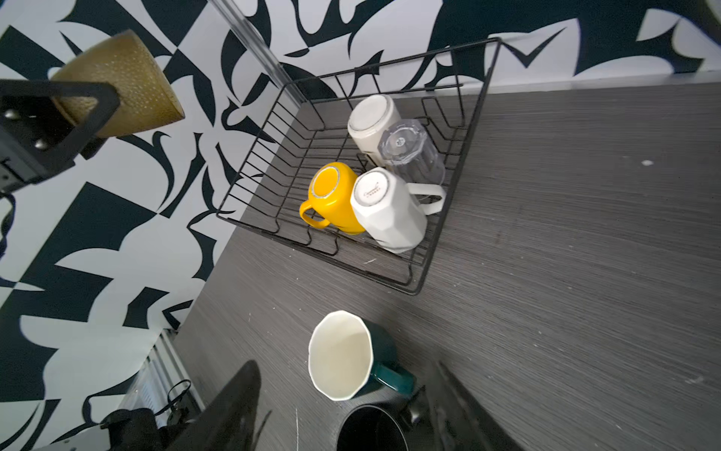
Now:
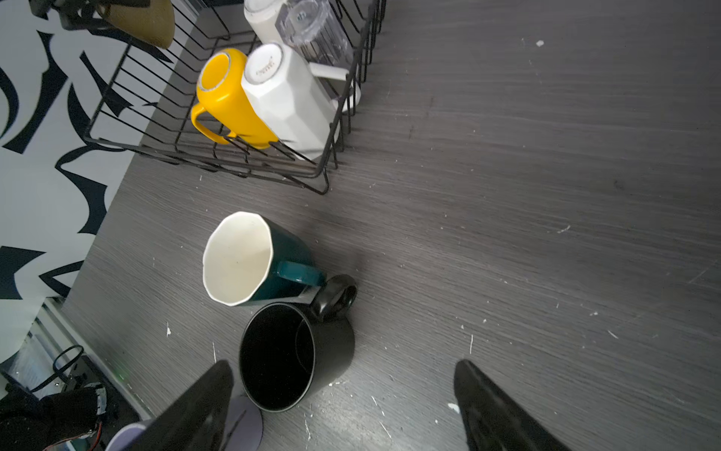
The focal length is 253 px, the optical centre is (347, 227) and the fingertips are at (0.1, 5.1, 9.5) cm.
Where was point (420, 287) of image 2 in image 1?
[512, 406]
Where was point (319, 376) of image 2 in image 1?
out of view
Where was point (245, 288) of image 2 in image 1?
[347, 387]
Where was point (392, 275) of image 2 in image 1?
[479, 385]
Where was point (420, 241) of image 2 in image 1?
[511, 355]
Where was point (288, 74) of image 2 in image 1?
[392, 200]
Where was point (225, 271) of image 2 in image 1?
[329, 364]
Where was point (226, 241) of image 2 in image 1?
[331, 338]
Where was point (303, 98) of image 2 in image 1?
[402, 215]
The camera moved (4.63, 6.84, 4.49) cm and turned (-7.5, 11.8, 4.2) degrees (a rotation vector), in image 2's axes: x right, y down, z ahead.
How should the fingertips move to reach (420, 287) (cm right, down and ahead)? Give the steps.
Same point in image 1: (512, 406)
Lens distortion: small, but non-square pixels can throw off triangulation
Depth ≈ 27.9 cm
Right of the camera ≈ 8.1 cm
Down from the camera ≈ 6.2 cm
From the fingertips = (right, down, depth) − fingertips = (8.1, 6.2, 27.9) − (0.1, 5.1, 9.5) = (8.0, 1.1, 18.4) cm
Would the fingertips close on that exact spot? no
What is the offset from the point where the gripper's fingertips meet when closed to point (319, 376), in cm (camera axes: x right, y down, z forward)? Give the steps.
Same point in image 1: out of view, so can't triangulate
Depth ≈ 21.5 cm
Right of the camera ≈ -2.4 cm
Down from the camera ≈ 11.8 cm
From the fingertips = (right, down, depth) − fingertips = (-2.4, 11.8, 21.5) − (0.1, 5.1, 9.5) = (-2.5, 6.7, 12.0) cm
Would the fingertips close on that exact spot? no
